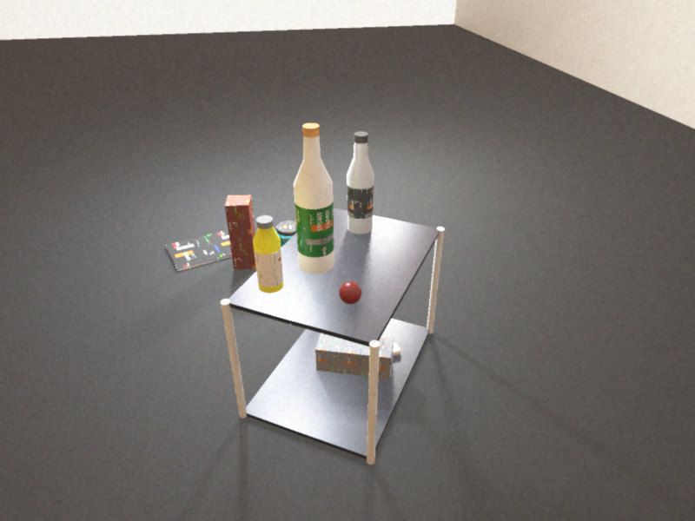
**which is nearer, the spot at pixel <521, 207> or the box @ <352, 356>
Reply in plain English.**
The closer one is the box @ <352, 356>.

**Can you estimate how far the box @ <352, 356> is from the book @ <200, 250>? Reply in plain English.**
Roughly 0.770 m.

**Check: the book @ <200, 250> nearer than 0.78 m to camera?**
no

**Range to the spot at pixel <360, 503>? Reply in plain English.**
Close to 1.003 m.

